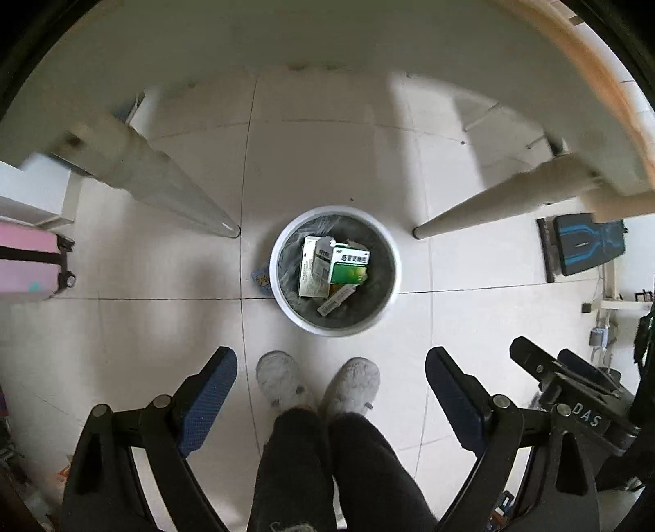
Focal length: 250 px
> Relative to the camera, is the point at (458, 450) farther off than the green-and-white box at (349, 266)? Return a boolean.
true
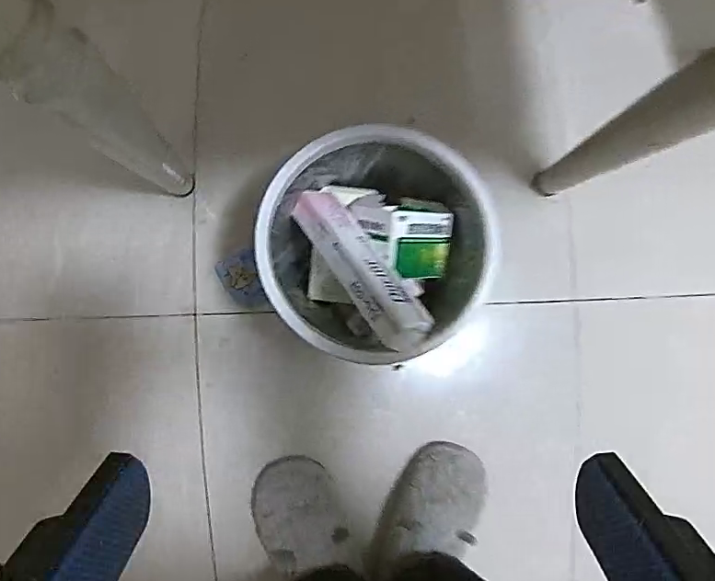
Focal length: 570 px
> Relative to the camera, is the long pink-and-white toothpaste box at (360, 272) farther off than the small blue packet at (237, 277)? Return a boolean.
false
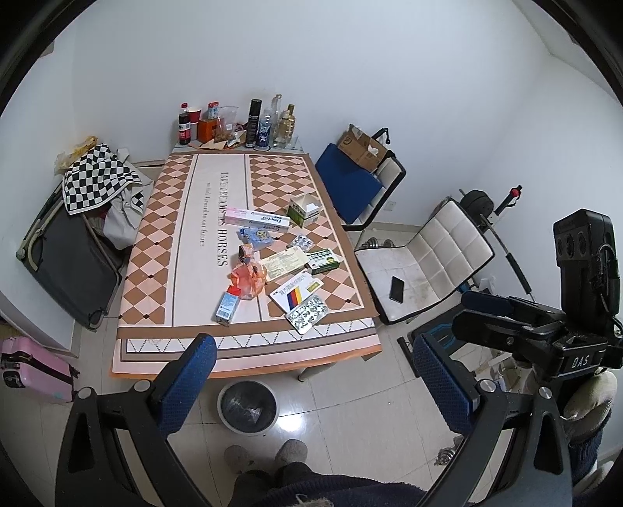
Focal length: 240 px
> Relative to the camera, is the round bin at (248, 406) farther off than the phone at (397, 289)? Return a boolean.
false
